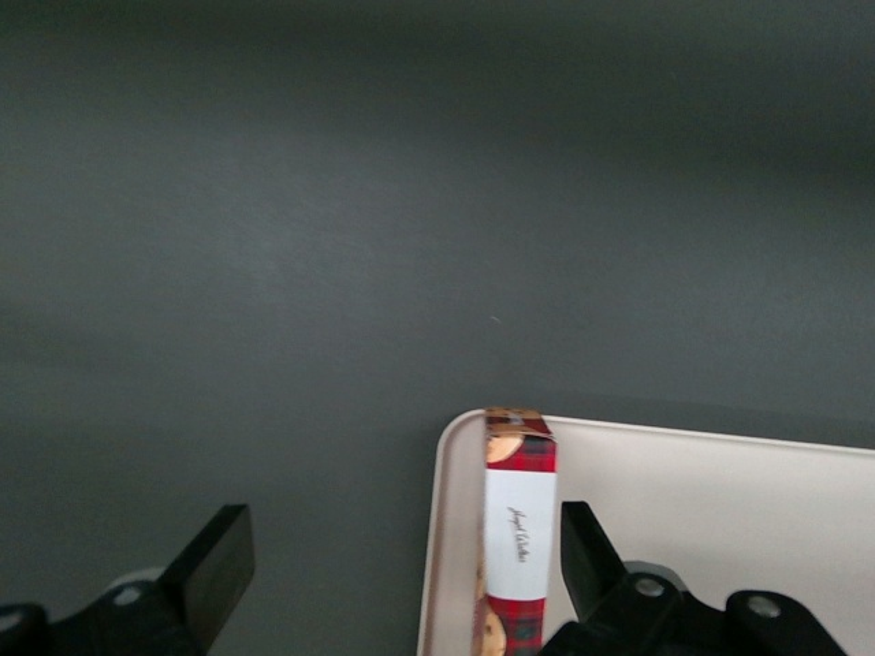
Can you see the tray? (Y/N) Answer: Y
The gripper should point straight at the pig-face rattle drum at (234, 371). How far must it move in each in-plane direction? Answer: pig-face rattle drum not found
Give the pixel coordinates of the red cookie box. Answer: (520, 539)
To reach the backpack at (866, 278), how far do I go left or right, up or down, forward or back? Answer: backpack not found
